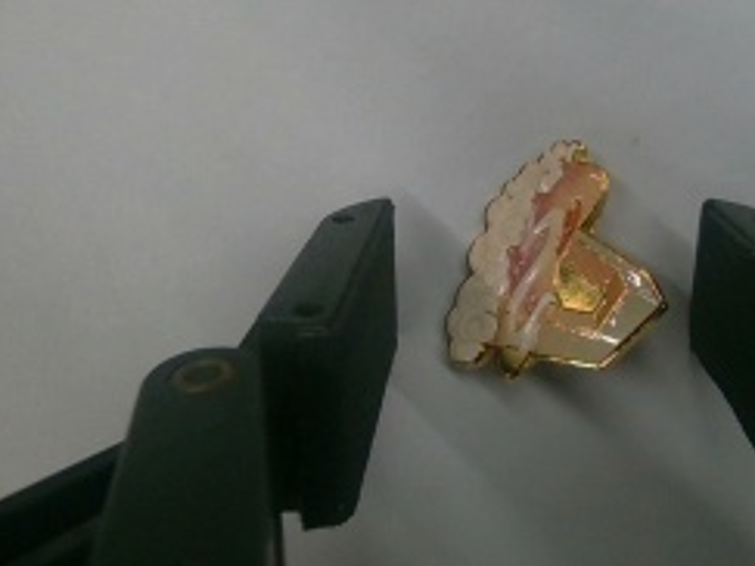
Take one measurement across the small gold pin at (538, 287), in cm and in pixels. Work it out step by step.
Physical size ~ 2.8 cm
Edge pixels: (497, 197), (574, 364)
Size in pixels = sqrt((574 - 497)**2 + (364 - 197)**2) = 184 px
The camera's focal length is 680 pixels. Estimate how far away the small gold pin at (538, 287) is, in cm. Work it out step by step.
Distance = focal length * physical size / size in pixels = 680 * 2.8 / 184 = 10.3 cm
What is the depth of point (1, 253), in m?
0.108
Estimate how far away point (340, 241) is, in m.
0.081
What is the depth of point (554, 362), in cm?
10.6
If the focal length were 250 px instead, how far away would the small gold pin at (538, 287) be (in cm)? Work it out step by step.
Distance = focal length * physical size / size in pixels = 250 * 2.8 / 184 = 3.8 cm
